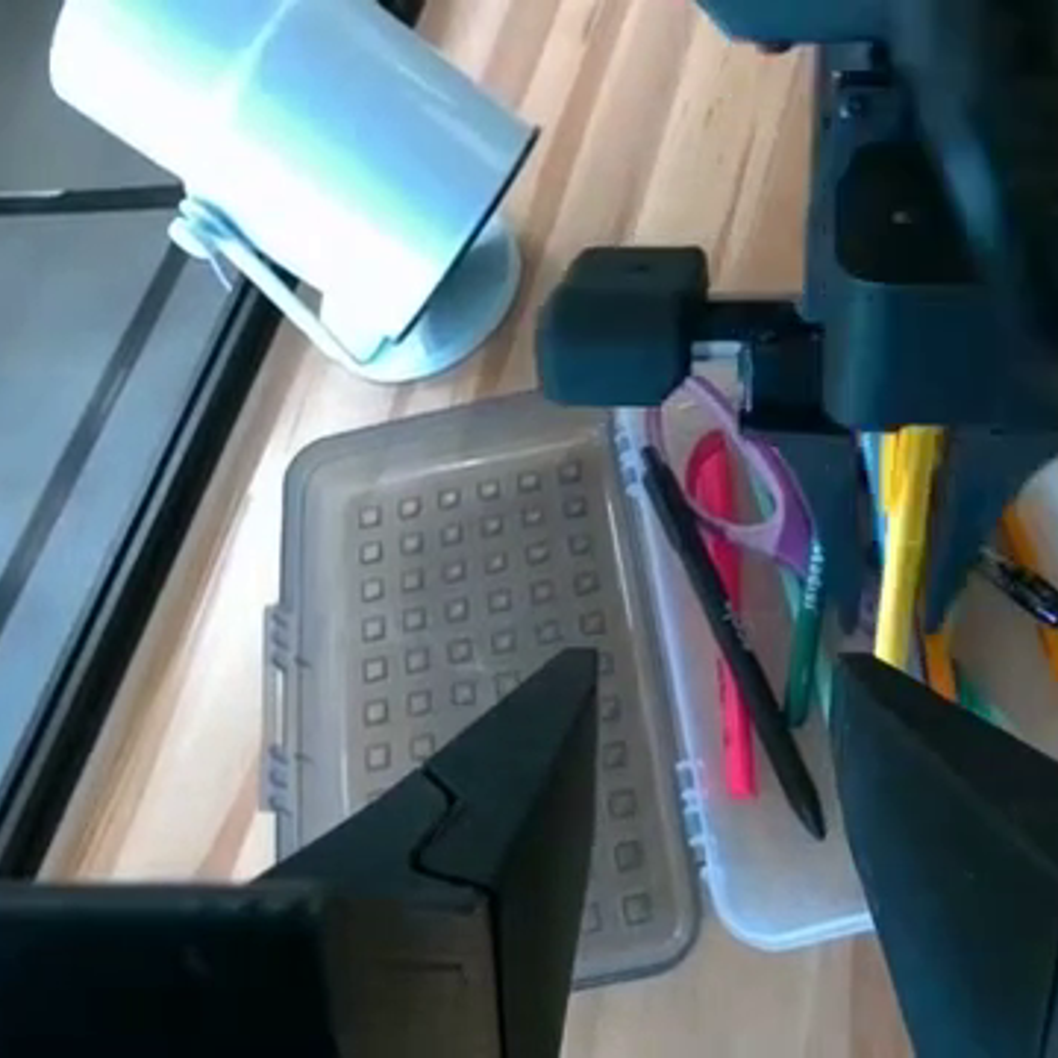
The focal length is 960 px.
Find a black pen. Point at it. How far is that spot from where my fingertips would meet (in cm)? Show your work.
Where the fingertips would meet: pixel (732, 703), depth ≈ 11.0 cm
Black pen: pixel (659, 483), depth ≈ 35.5 cm
Forward = object depth − fingertip depth = 35.5 − 11.0 = 24.5 cm
Right of the fingertips ≈ -0.4 cm
Down from the fingertips ≈ -3.9 cm
Straight-line distance = √(forward² + right² + down²) = √(24.5² + (-0.4)² + (-3.9)²) = 24.8 cm
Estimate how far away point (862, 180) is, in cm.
18.5
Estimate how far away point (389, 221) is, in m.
0.35
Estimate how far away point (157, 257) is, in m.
2.25
